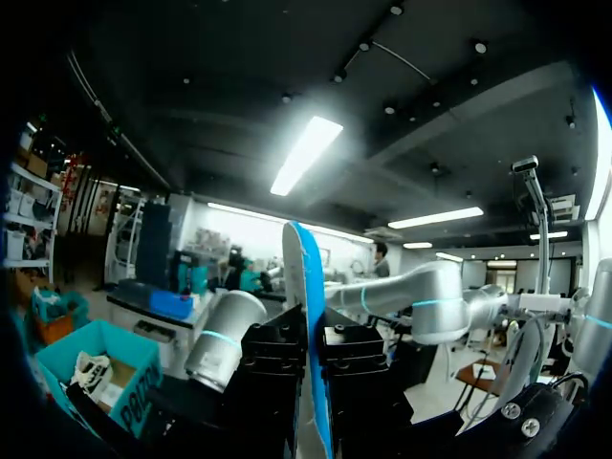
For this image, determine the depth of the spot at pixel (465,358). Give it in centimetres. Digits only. 207.7
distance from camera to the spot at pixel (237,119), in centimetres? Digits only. 236.5
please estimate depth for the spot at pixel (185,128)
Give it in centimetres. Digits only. 266.1
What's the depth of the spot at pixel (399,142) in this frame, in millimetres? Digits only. 1981
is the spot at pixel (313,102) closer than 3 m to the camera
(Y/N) Y
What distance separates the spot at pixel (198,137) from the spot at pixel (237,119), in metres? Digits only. 1.145
